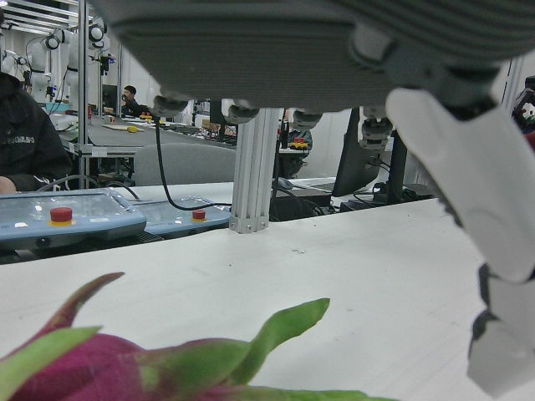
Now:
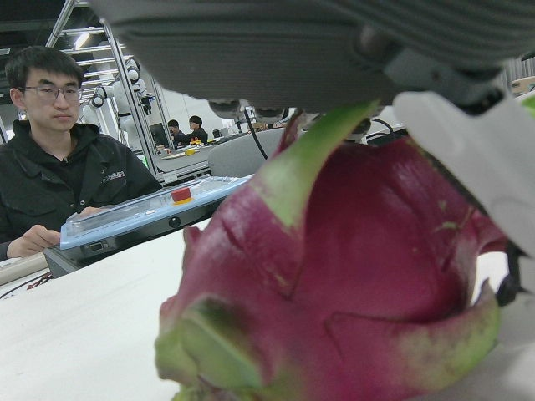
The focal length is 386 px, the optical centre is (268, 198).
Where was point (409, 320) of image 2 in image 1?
out of view
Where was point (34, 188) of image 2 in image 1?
out of view
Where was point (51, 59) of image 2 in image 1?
out of view
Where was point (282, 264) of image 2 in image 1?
out of view
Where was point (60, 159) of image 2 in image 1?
out of view
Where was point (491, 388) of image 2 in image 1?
out of view
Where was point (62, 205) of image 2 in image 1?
out of view
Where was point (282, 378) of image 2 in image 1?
out of view
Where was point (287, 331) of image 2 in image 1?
out of view
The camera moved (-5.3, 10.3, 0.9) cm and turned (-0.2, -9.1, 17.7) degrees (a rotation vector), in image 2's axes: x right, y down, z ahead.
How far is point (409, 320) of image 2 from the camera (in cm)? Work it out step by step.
Same point in image 1: out of view, so can't triangulate
Estimated depth ≈ 10.1 cm
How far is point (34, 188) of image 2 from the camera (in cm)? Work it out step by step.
Same point in image 1: out of view, so can't triangulate
Estimated depth ≈ 118.1 cm
